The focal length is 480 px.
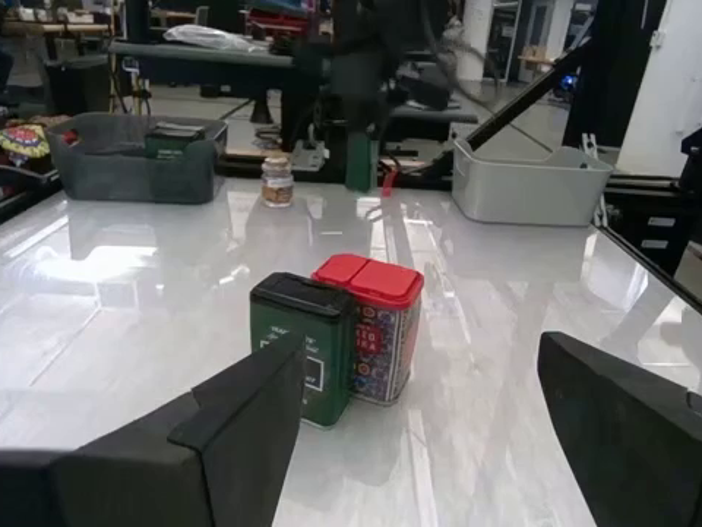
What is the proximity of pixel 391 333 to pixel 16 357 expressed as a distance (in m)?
0.266

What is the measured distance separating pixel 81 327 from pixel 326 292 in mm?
223

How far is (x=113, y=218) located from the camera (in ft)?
1.872

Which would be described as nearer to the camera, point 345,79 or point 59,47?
point 345,79

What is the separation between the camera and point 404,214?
0.643 m

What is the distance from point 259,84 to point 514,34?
3.243 meters

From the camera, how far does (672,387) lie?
7.2 centimetres

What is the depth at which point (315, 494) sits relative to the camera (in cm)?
25.3

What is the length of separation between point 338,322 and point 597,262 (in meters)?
0.411

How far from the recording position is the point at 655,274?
0.519m

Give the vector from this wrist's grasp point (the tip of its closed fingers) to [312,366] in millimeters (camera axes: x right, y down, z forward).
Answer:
(-39, 39, 166)

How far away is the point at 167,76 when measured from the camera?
1081 millimetres

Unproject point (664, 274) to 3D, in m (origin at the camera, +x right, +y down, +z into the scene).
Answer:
(0.356, 0.012, 0.513)

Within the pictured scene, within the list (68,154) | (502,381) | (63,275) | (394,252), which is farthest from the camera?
(68,154)

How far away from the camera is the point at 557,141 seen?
750mm

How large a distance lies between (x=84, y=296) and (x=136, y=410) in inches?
6.41

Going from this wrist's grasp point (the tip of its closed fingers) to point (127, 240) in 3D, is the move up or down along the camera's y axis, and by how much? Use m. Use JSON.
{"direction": "up", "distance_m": 0.044}

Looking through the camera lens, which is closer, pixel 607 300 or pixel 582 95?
pixel 607 300

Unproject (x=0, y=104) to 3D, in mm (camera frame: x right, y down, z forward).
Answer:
(-2713, -1232, 3838)

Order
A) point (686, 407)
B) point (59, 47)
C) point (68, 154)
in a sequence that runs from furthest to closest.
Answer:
point (59, 47), point (68, 154), point (686, 407)

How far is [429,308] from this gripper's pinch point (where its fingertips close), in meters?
0.328

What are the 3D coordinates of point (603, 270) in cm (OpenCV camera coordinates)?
(28.8, 0.8, 52.2)

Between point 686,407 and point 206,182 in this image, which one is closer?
point 686,407

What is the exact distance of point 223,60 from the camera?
105.5cm

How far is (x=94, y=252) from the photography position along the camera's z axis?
1.619 feet

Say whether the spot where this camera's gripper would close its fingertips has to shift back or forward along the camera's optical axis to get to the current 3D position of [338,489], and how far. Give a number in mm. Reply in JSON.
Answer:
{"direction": "forward", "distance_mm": 148}

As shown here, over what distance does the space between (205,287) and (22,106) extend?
4348 millimetres
